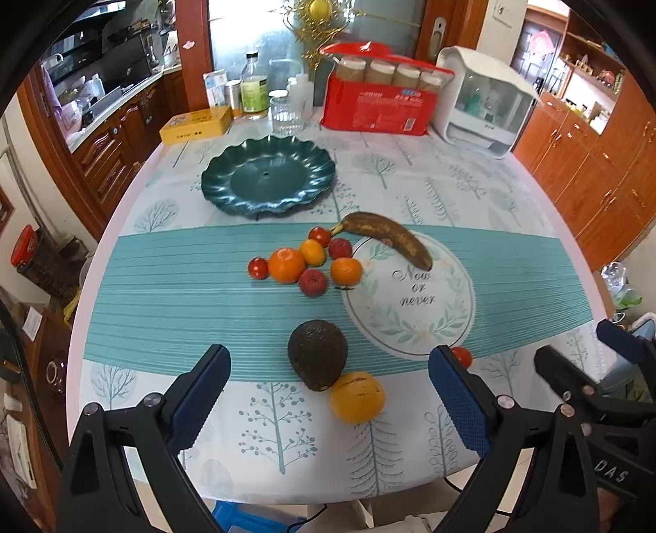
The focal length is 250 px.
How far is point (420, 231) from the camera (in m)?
0.391
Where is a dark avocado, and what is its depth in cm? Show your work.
Position in the image: (317, 350)
Edges: (297, 327), (339, 377)
Size in pixels = √((339 − 297)² + (377 − 327)²) = 65 px
Physical size ≈ 6.4 cm
Depth = focal length × physical size / size in pixels = 250 × 6.4 / 65 = 24.6 cm
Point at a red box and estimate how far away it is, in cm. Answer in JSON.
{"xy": [354, 106], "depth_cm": 48.1}
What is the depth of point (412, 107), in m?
0.488
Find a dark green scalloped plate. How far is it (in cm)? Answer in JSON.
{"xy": [272, 174], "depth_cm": 42.9}
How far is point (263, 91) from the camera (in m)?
0.512
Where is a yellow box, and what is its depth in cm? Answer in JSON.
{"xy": [206, 123], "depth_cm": 48.2}
